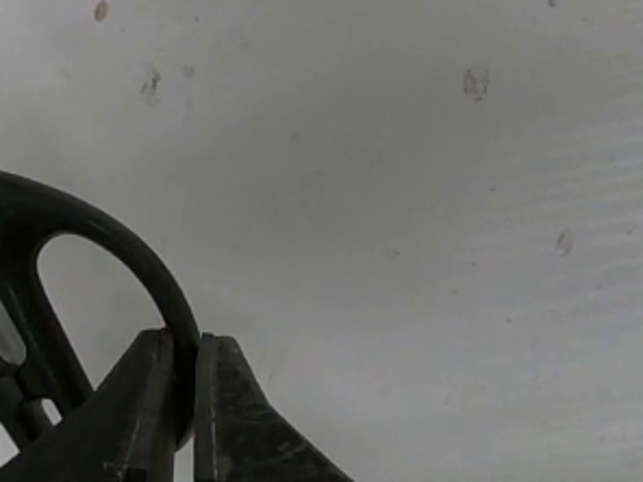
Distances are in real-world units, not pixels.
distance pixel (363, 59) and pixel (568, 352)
Approx. 9.2 centimetres.
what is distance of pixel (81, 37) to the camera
Approx. 24.5 centimetres.
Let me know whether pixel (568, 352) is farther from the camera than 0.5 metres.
No.
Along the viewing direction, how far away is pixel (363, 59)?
Approx. 22.8 centimetres.
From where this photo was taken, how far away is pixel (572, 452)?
Approx. 22.5 centimetres.
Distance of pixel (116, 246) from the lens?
Approx. 14.8 centimetres.
